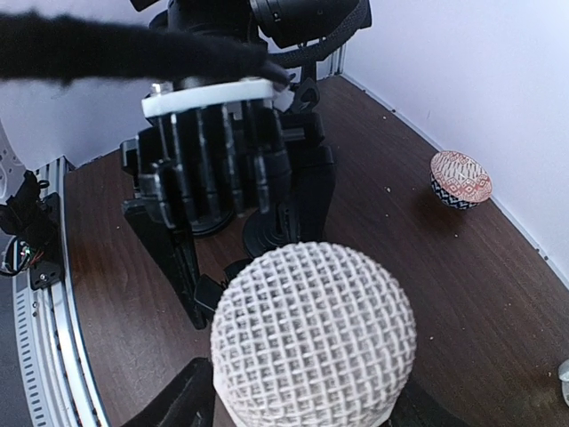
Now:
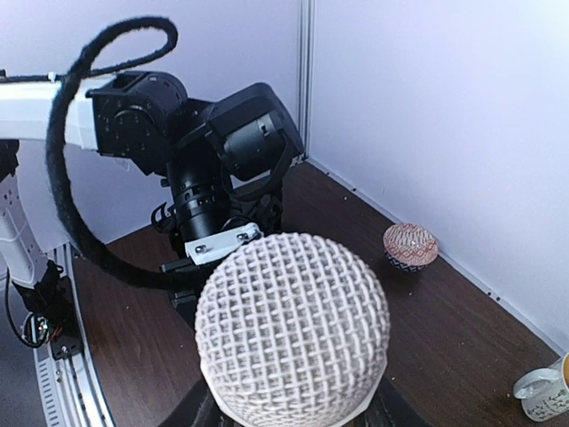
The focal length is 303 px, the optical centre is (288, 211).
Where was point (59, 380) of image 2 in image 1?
[35, 314]
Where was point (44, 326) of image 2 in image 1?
[27, 252]
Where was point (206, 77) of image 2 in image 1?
out of view
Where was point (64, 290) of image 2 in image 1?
[50, 209]
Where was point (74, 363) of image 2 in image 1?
[53, 294]
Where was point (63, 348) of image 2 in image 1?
[42, 276]
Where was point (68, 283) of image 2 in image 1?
[55, 201]
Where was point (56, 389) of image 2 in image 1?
[31, 324]
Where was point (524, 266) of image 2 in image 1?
out of view
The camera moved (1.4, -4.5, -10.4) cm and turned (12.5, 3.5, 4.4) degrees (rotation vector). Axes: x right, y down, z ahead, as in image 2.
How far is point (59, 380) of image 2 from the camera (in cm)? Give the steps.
Same point in image 1: (35, 314)
Lens distortion: too large to triangulate
Estimated depth ≈ 36.2 cm
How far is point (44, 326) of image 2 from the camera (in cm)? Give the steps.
Same point in image 1: (27, 252)
Lens distortion: too large to triangulate
Estimated depth ≈ 43.0 cm
